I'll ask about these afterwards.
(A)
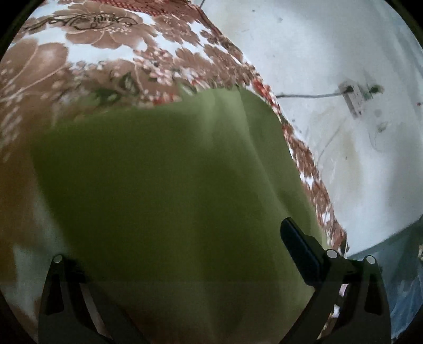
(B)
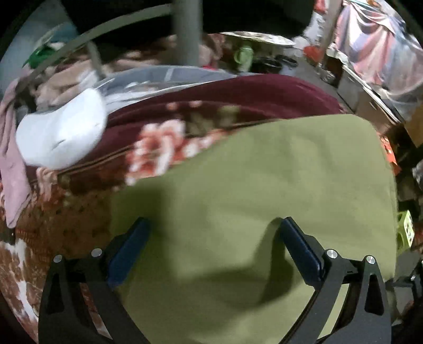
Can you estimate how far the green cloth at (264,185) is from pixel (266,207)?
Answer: About 18 mm.
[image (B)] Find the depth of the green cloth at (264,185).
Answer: About 127 mm.
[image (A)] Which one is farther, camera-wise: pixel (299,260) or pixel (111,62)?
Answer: Pixel (111,62).
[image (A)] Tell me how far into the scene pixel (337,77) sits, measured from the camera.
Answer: About 491 mm.
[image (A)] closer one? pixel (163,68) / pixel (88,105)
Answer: Pixel (88,105).
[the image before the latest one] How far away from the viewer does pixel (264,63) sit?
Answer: About 605 mm.
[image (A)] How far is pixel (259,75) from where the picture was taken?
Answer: About 636 mm.
